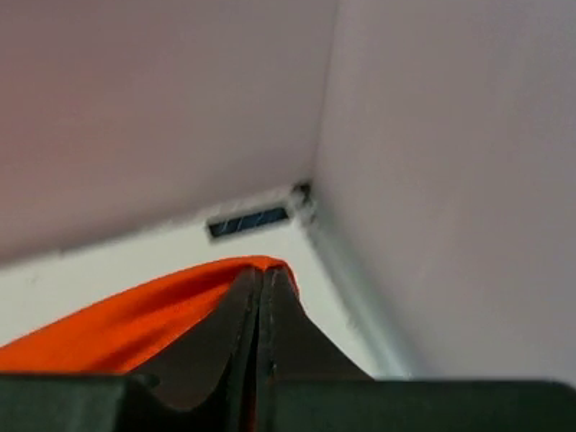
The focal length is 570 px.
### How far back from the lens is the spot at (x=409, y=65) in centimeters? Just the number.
49.8

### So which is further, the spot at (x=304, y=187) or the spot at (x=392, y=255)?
spot at (x=304, y=187)

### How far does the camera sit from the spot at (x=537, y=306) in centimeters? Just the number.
42.6

